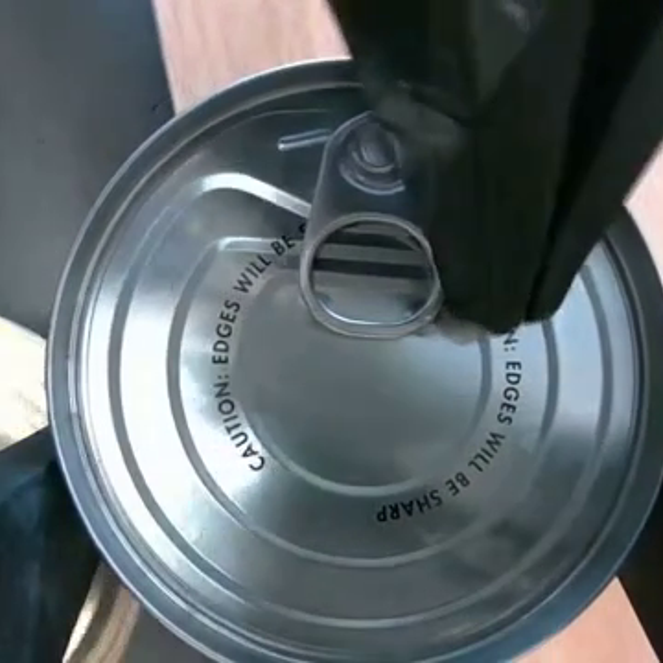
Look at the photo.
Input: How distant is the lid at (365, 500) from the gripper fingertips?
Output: Roughly 3 cm
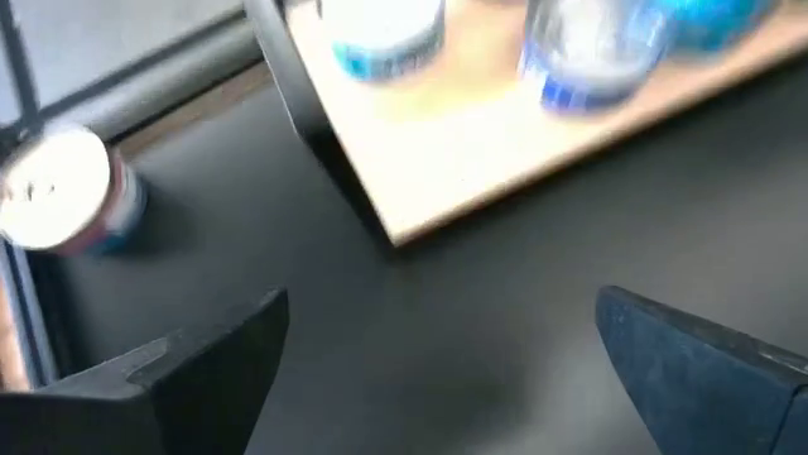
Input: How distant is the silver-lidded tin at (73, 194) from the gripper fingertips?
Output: Roughly 30 cm
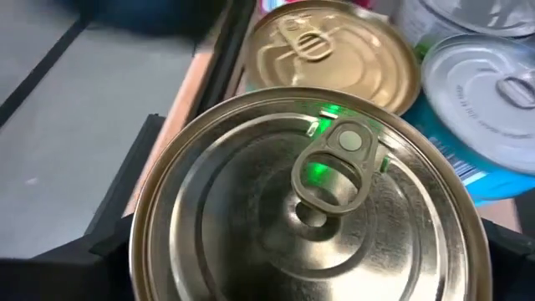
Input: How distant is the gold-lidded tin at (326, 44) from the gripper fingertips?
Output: Roughly 8 cm
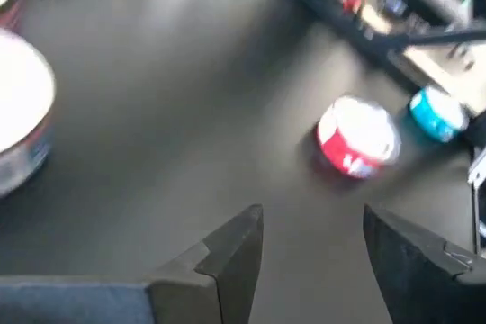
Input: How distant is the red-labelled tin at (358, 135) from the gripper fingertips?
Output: Roughly 19 cm
